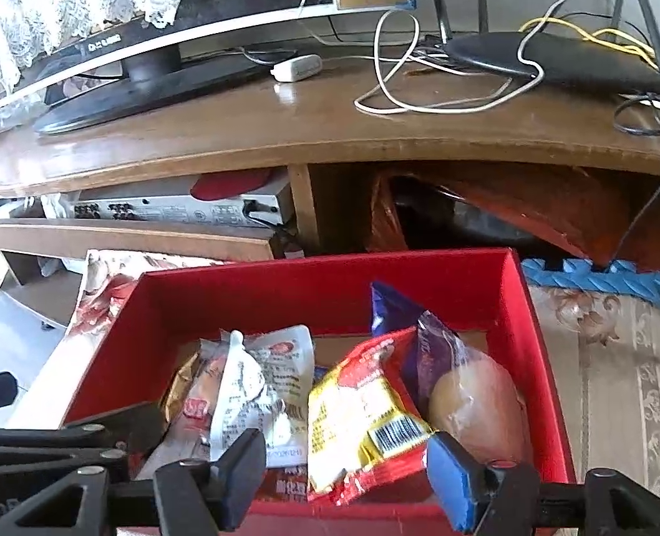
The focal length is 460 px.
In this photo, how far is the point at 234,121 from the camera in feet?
1.434

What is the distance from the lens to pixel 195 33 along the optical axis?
0.555 metres

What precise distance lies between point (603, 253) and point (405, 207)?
198mm

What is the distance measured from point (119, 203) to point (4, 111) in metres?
0.650

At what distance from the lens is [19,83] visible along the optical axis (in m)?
0.706

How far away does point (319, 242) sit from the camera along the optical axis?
0.443 meters

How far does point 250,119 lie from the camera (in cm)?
43.3

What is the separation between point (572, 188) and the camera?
40.5cm

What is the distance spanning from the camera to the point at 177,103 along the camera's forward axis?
56.8cm

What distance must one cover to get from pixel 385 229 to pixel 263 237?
0.117 meters

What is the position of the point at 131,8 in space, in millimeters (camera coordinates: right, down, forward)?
(-287, -388, 558)

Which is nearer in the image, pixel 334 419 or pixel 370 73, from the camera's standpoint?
pixel 334 419

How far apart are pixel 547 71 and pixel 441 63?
12.2 cm

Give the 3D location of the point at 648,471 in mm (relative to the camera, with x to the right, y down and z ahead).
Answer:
(200, 120, 219)

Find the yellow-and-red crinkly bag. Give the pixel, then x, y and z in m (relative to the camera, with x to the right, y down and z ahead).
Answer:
(360,417), at (0.014, 0.072, 0.215)

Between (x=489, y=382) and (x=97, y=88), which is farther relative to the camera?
(x=97, y=88)

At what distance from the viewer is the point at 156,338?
35.1 cm

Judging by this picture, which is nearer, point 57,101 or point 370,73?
point 370,73
